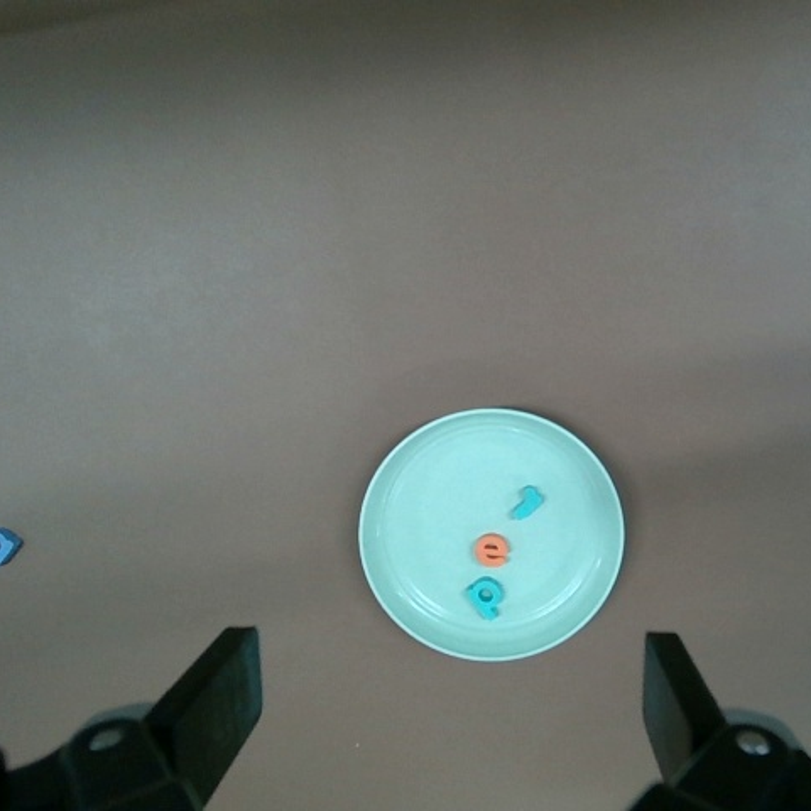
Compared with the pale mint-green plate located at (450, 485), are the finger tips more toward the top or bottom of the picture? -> Bottom
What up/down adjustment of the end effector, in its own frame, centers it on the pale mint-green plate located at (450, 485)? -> 3.9 centimetres down
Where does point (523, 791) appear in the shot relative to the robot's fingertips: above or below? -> Below
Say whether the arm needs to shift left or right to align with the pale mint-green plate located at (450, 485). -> Left
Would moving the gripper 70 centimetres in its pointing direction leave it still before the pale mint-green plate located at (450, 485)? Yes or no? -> No
